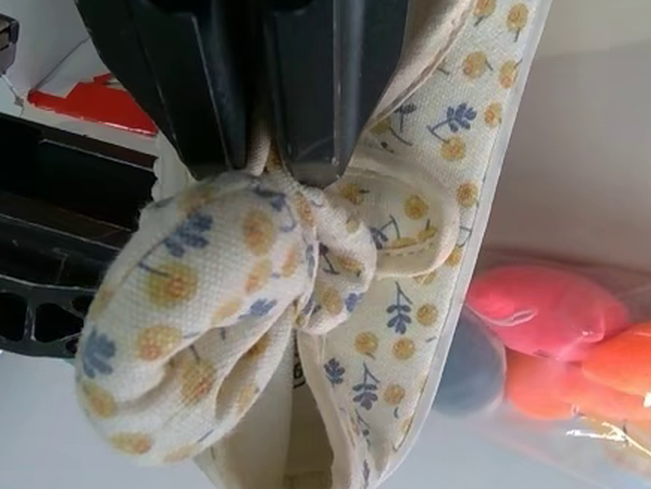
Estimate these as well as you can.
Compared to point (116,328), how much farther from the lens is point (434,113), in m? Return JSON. {"answer_m": 0.047}
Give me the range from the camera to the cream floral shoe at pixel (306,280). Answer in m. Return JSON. {"answer_m": 0.079}
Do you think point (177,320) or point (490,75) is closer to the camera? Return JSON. {"answer": "point (177,320)"}
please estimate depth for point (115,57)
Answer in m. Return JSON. {"answer_m": 0.065}
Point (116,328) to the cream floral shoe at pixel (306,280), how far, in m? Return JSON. {"answer_m": 0.026}
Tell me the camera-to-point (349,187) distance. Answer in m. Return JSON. {"answer_m": 0.109}
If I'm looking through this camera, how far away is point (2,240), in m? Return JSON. {"answer_m": 0.091}
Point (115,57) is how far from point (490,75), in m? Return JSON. {"answer_m": 0.072}
